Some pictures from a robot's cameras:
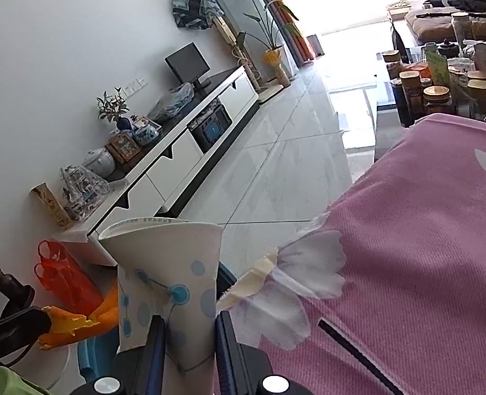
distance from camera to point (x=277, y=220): 149.1 cm
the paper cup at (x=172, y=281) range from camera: 10.7 cm
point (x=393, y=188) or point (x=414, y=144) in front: Point (x=393, y=188)
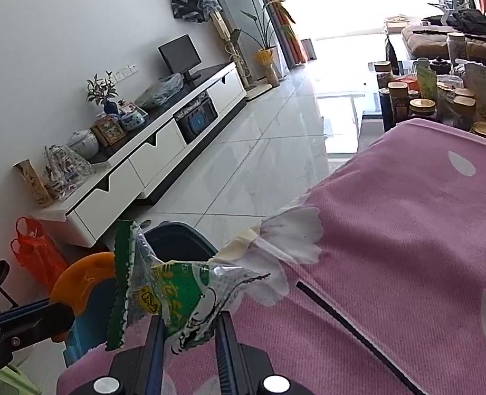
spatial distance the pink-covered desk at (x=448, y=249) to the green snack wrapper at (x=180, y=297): 17.0 cm
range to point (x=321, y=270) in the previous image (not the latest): 20.7 cm
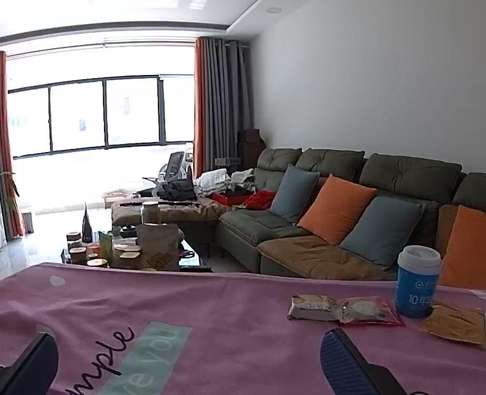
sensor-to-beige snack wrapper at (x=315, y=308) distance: 34.1 cm
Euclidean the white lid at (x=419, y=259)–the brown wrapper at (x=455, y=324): 8.9 cm
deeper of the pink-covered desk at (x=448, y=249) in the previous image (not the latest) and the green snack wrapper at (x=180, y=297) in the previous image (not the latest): The pink-covered desk
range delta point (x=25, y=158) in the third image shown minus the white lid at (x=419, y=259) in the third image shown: 384.5 cm
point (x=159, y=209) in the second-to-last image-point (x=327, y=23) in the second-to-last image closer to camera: Point (x=159, y=209) in the second-to-last image
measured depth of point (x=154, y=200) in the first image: 178.0 cm
